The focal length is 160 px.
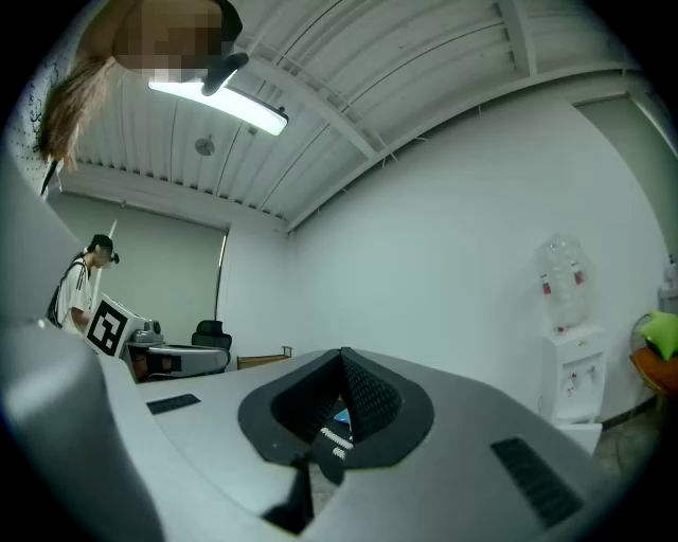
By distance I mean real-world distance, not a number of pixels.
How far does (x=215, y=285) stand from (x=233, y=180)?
140.8cm

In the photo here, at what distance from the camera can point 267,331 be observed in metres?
2.045

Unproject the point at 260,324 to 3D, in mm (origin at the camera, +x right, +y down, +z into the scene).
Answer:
(-1105, 721, 2002)

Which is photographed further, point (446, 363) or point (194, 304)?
point (194, 304)

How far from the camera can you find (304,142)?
1382mm

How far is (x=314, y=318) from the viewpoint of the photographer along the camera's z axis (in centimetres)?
195.5

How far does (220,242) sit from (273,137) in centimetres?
159.1

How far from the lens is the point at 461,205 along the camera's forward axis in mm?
1000

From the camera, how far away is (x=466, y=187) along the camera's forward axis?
97.4 centimetres

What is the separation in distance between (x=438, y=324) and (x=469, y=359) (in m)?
0.327

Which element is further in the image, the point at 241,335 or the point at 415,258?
the point at 241,335

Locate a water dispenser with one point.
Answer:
(567, 339)

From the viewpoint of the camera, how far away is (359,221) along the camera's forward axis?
1701mm

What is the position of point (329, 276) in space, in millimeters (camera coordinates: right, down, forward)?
(-127, 58, 1871)

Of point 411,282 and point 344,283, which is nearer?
point 411,282

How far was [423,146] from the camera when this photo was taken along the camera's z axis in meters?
1.264

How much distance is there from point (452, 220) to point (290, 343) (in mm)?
2471

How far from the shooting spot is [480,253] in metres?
0.880
